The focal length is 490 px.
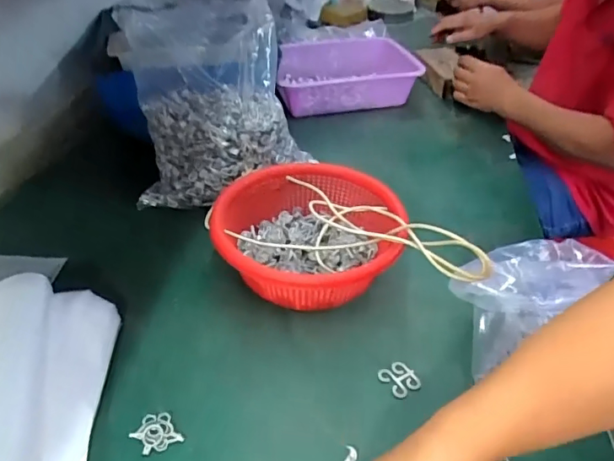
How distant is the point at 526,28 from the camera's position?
103.5 cm

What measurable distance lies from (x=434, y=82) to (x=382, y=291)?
0.528m

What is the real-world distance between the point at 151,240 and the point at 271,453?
36.8cm

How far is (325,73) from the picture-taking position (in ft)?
3.373

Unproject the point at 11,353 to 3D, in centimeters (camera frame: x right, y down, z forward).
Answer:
(-27.2, 11.3, 45.1)

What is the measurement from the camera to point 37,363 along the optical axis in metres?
0.456

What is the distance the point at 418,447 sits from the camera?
1.098 ft

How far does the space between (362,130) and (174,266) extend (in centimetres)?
42.9

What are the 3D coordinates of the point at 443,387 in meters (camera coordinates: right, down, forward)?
(0.138, 0.160, 0.498)

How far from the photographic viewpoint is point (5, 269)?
605 mm

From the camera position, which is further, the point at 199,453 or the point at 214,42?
the point at 214,42

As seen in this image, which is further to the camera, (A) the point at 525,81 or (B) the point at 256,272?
(A) the point at 525,81

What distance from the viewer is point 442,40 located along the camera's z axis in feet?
3.346

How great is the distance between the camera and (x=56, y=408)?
1.434 feet

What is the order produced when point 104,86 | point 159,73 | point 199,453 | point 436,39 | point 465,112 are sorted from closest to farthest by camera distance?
1. point 199,453
2. point 159,73
3. point 104,86
4. point 465,112
5. point 436,39

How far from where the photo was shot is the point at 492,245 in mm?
681

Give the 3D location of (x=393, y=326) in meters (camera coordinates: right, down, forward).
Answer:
(0.096, 0.106, 0.542)

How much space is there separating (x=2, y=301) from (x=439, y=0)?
3.447ft

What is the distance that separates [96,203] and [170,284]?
8.00 inches

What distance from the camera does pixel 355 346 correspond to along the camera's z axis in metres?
0.529

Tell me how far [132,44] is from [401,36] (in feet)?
2.509

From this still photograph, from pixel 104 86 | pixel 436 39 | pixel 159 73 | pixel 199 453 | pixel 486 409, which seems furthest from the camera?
pixel 436 39

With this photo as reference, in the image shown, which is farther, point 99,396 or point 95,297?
point 95,297
